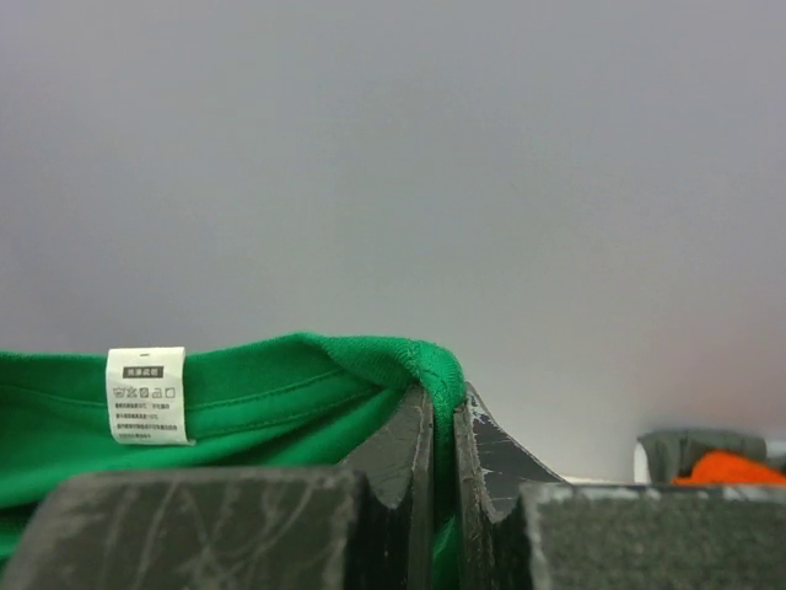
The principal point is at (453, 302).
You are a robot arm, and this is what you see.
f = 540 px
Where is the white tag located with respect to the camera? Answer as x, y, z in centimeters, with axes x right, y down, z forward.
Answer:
[-9.6, 2.1, 16.5]
